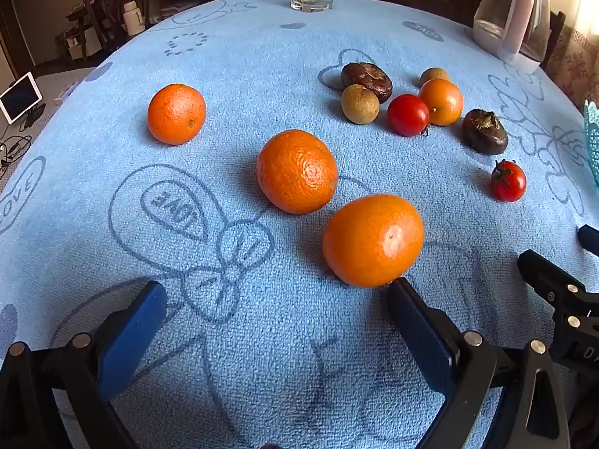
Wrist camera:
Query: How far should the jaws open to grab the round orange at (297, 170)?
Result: 3.6 cm
